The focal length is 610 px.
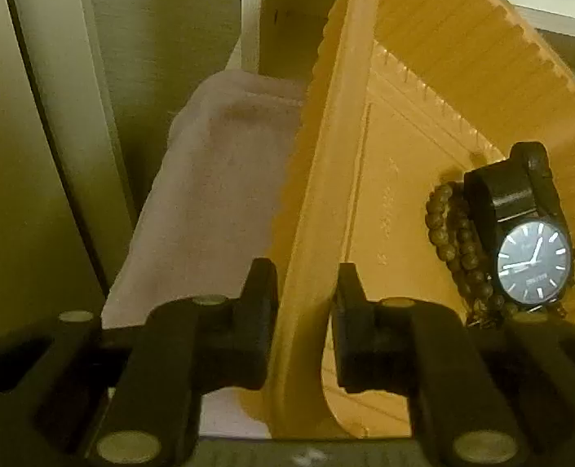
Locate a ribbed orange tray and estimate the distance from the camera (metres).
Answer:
(405, 66), 0.313 metres

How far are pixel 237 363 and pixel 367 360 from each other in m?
0.020

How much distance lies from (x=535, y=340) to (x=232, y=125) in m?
0.309

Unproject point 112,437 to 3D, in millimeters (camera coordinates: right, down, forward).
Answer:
(-20, 24, 67)

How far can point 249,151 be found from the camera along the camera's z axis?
363mm

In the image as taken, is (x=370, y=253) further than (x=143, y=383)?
Yes

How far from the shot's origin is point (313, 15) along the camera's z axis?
0.398m

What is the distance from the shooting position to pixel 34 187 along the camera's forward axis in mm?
558

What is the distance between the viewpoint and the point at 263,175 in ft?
1.162

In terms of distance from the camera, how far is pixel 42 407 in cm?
7.2

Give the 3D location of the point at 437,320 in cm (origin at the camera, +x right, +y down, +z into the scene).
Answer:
(2.4, 1.4, 9.5)

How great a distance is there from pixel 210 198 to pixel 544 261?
0.603 feet

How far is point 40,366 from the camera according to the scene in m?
0.080

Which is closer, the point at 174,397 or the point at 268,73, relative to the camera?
the point at 174,397

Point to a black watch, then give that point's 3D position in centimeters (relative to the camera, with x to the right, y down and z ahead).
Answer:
(528, 254), at (11.1, 1.3, 26.7)

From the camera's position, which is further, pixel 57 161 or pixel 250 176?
pixel 57 161

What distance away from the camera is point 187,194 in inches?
13.56

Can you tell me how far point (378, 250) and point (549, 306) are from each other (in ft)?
0.330

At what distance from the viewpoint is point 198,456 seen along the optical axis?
66mm
